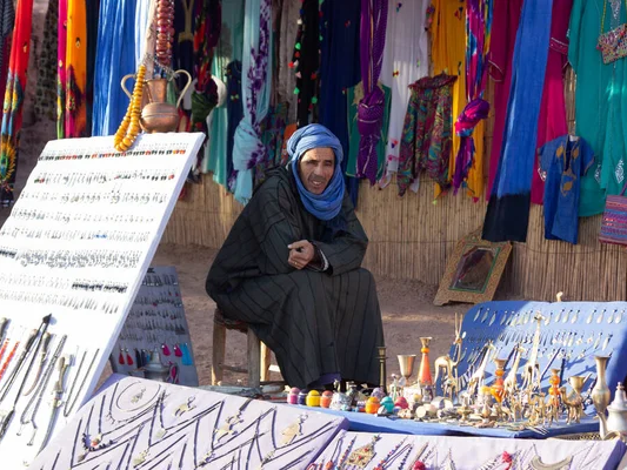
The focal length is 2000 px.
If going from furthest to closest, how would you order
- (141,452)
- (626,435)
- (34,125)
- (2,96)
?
(34,125) → (2,96) → (141,452) → (626,435)

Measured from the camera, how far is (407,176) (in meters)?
14.7

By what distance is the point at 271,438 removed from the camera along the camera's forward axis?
20.4 feet

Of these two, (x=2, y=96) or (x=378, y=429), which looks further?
(x=2, y=96)

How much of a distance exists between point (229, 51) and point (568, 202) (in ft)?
10.0

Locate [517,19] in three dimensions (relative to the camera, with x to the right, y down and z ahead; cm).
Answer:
(128, -136, 1259)

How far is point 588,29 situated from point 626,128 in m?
0.64

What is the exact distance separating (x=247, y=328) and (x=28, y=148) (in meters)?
13.1

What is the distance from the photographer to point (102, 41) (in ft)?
34.9

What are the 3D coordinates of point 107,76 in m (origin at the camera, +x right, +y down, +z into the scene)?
(-1.09, -0.84, 10.59)

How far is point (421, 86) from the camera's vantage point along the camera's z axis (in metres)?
14.2

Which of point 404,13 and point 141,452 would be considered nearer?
point 141,452

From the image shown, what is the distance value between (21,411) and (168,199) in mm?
981

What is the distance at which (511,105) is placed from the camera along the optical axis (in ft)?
35.6

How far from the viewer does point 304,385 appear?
8.56 metres

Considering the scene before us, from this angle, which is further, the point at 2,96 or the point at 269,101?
the point at 269,101

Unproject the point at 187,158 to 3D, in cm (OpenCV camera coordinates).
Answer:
(-49, -30, 773)

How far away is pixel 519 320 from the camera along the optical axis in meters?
8.21

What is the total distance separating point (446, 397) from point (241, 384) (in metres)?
2.47

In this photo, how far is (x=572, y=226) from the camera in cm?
1307

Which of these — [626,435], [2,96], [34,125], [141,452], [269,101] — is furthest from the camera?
[34,125]

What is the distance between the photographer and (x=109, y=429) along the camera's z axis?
695cm

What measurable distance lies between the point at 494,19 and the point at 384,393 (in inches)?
232
